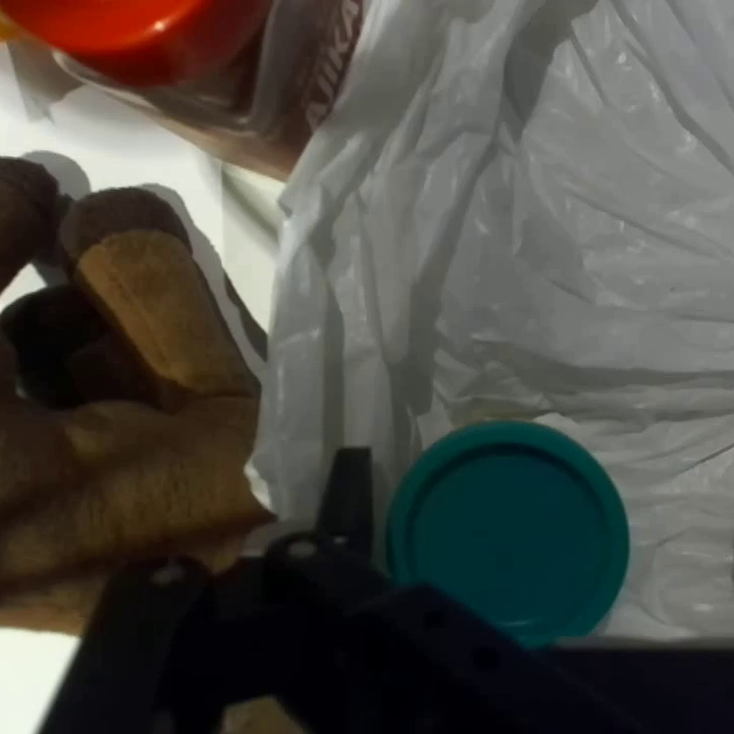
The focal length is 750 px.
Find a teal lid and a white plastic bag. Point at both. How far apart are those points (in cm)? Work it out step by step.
Teal lid: pixel (506, 521), depth: about 16.5 cm
White plastic bag: pixel (687, 227), depth: about 19.8 cm
Gap across the image: about 8.8 cm
Depth gap = 19.8 - 16.5 = 3.3 cm
Straight-line distance = sqrt(gap across the image^2 + depth gap^2) = sqrt(8.8^2 + 3.3^2) = 9.4 cm
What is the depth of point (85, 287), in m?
0.194
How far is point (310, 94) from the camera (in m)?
0.142
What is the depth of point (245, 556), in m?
0.124
